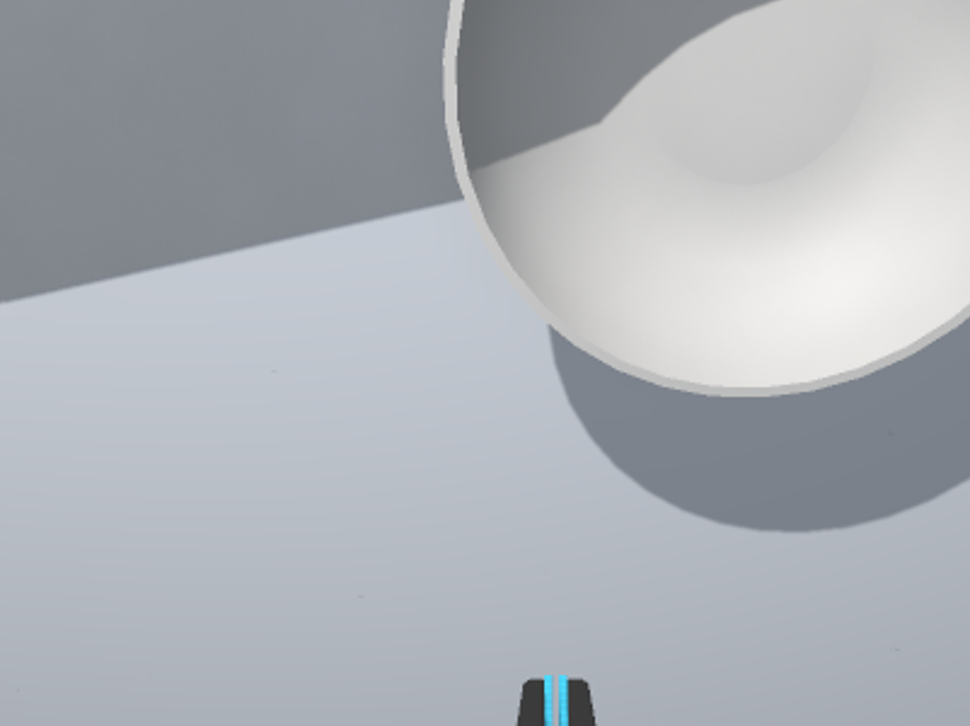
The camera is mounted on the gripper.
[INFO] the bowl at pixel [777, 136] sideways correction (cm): right: 6.2
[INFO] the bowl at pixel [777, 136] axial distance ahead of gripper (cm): 21.2
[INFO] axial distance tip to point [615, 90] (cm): 21.3
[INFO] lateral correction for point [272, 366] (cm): left: 9.0
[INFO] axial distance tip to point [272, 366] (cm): 22.2
